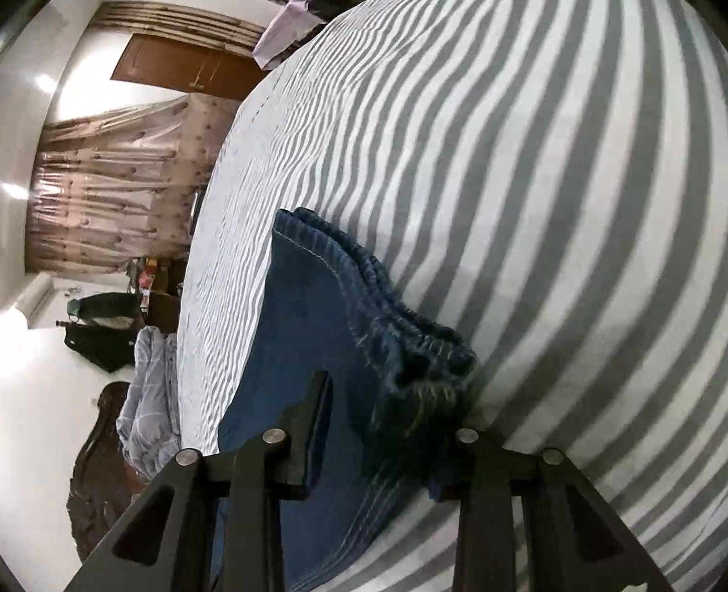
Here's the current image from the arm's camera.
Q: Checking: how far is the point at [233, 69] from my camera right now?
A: 226.3 centimetres
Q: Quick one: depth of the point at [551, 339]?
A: 8.3 centimetres
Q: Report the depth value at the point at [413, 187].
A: 14.4 centimetres
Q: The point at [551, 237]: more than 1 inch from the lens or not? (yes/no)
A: yes
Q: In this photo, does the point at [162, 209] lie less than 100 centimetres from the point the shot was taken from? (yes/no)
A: no
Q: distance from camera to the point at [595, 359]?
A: 6.9 centimetres
